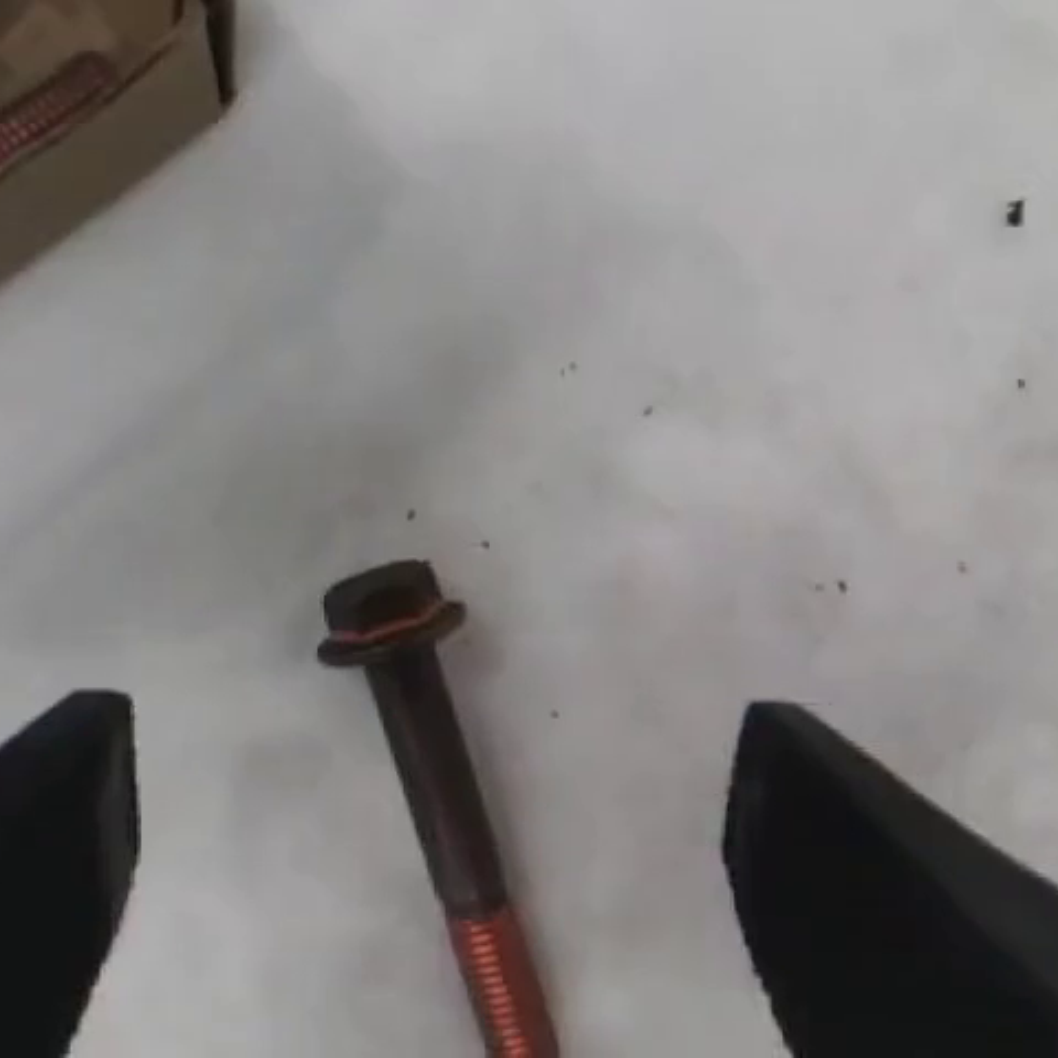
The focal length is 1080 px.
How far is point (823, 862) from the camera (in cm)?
9.6
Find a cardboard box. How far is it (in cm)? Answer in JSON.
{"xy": [170, 45], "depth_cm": 11.7}
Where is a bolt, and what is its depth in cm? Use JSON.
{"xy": [386, 616], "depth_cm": 14.4}
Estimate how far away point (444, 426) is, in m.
0.156
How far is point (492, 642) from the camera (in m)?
0.156
